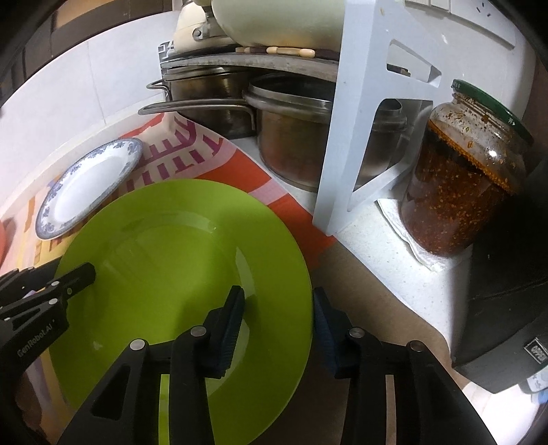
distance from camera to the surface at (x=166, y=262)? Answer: 14 centimeters, roughly.
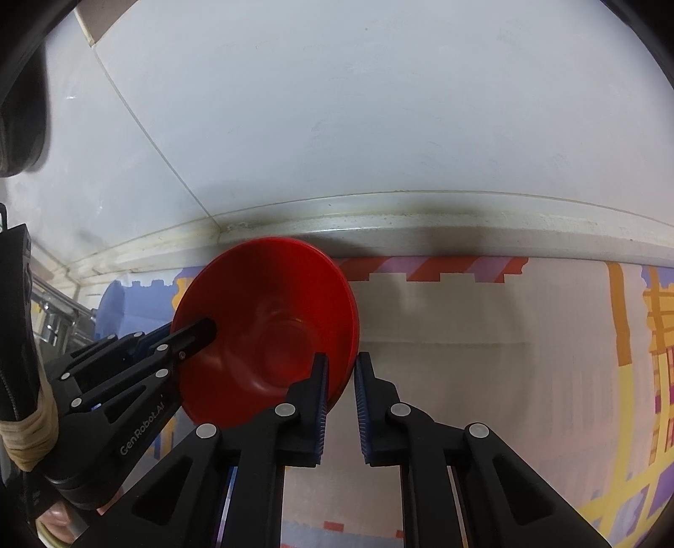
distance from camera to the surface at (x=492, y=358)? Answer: 15 centimeters, roughly.
